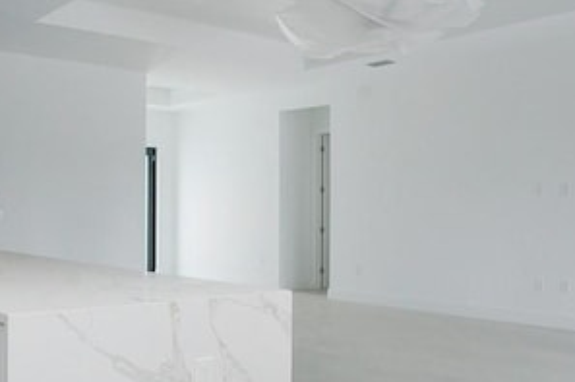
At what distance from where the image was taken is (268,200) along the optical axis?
10.1m

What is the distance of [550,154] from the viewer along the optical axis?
717cm

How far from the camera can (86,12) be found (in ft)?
20.1

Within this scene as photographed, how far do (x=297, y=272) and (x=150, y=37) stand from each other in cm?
471

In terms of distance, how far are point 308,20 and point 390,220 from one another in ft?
13.7

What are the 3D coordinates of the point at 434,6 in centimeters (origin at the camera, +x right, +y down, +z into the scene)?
(91, -115, 453)

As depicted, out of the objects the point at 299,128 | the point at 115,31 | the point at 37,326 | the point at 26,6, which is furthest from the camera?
the point at 299,128

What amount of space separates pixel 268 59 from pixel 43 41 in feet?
8.27

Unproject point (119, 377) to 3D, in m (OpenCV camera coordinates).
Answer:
(-0.50, 0.55, 1.99)

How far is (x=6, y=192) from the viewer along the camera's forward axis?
6.93 metres

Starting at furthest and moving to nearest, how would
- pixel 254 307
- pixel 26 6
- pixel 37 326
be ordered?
1. pixel 26 6
2. pixel 254 307
3. pixel 37 326

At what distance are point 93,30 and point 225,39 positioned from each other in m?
1.50

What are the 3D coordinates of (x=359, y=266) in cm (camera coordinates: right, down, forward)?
(87, 94, 881)

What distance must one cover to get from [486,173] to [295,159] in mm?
3194

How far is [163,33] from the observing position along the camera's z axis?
667cm

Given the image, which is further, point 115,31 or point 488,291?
point 488,291

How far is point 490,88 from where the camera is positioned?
762 centimetres

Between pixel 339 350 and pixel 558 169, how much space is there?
10.0 ft

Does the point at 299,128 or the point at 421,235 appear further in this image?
the point at 299,128

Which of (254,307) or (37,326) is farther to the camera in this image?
(254,307)

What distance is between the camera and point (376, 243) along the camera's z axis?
862 centimetres

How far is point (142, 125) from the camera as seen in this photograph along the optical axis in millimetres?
8191

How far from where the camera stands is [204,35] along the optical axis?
7.02 m
